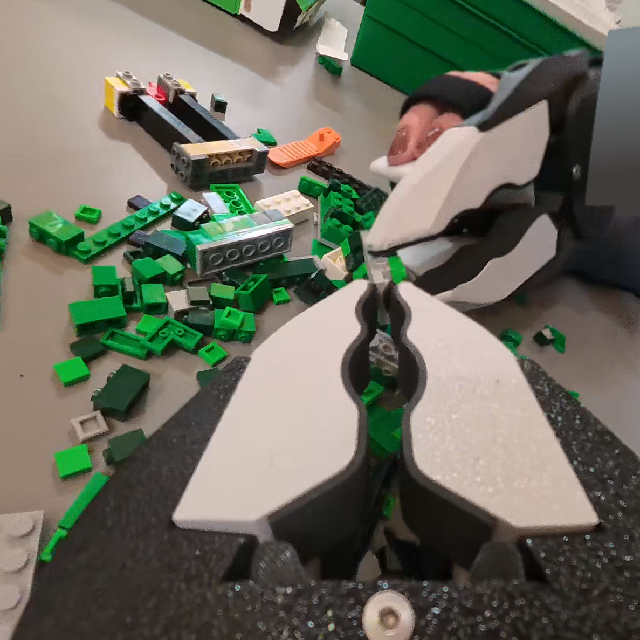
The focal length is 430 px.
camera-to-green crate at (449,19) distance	41.4cm
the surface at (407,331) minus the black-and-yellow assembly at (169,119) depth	-14.8cm
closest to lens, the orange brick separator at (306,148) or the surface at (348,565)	The surface at (348,565)
